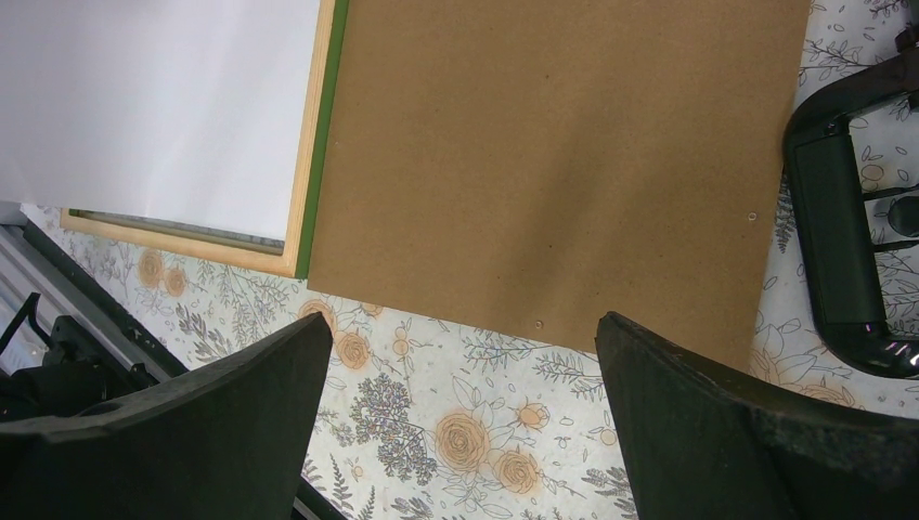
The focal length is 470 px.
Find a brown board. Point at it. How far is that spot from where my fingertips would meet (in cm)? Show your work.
Where the fingertips would meet: at (461, 323), depth ≈ 14.9 cm
Brown board: at (562, 163), depth ≈ 29.4 cm
Forward = object depth − fingertip depth = 29.4 − 14.9 = 14.5 cm
Right of the fingertips ≈ 6.3 cm
Down from the fingertips ≈ -8.3 cm
Distance = √(forward² + right² + down²) = √(14.5² + 6.3² + (-8.3)²) = 17.9 cm
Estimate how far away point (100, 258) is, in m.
0.49
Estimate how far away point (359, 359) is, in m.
0.35
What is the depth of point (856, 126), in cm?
23.5
